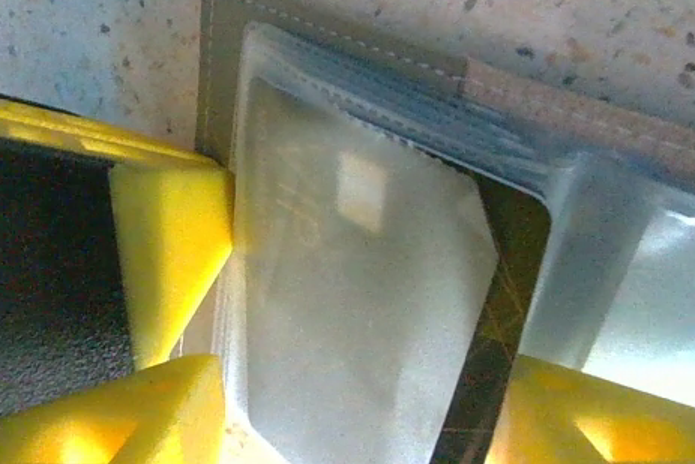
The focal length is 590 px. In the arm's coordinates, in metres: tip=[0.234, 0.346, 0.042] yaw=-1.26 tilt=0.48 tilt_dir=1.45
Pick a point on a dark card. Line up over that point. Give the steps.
Dark card: pixel (512, 278)
Where the gripper would land: (384, 336)
Gap right in the picture ~ 0.022 m
Gap up in the picture ~ 0.017 m
Picture right, in the arm's axes = (cos(yaw), sin(yaw)) = (cos(-1.26), sin(-1.26)) = (0.306, -0.952)
Picture up, in the arm's axes = (-sin(yaw), cos(yaw)) = (0.952, 0.306)
Move = gap right * picture right + gap up * picture up = 0.022 * (0.306, -0.952) + 0.017 * (0.952, 0.306) = (0.023, -0.016) m
Goal = tip + move = (0.234, 0.346) + (0.023, -0.016) = (0.257, 0.330) m
Length of the move = sqrt(0.023**2 + (-0.016)**2) = 0.028 m
Lined up already (within 0.02 m)? 0.028 >= 0.02, so no
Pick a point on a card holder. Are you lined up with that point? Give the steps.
Card holder: pixel (216, 53)
Where the gripper would land: (384, 336)
Gap right in the picture ~ -0.044 m
Gap up in the picture ~ 0.048 m
Picture right, in the arm's axes = (cos(yaw), sin(yaw)) = (cos(-1.26), sin(-1.26)) = (0.306, -0.952)
Picture up, in the arm's axes = (-sin(yaw), cos(yaw)) = (0.952, 0.306)
Move = gap right * picture right + gap up * picture up = -0.044 * (0.306, -0.952) + 0.048 * (0.952, 0.306) = (0.032, 0.057) m
Goal = tip + move = (0.234, 0.346) + (0.032, 0.057) = (0.266, 0.403) m
Length of the move = sqrt(0.032**2 + 0.057**2) = 0.065 m
Lined up (within 0.02 m)? 0.065 >= 0.02, so no
